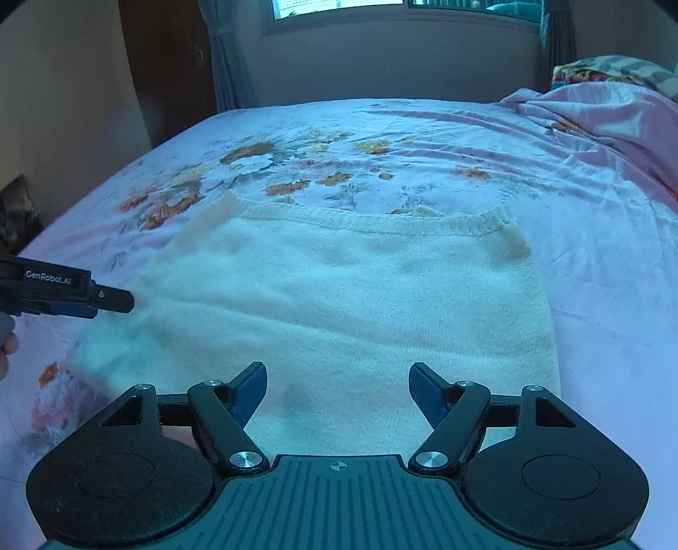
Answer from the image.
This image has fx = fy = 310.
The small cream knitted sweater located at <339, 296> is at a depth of 25.4 centimetres.
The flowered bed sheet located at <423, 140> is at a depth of 53.7 centimetres.
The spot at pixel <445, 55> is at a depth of 128.2 centimetres.
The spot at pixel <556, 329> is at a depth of 20.0 centimetres.
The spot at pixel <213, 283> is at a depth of 28.1 centimetres.
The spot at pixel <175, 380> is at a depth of 20.1 centimetres.
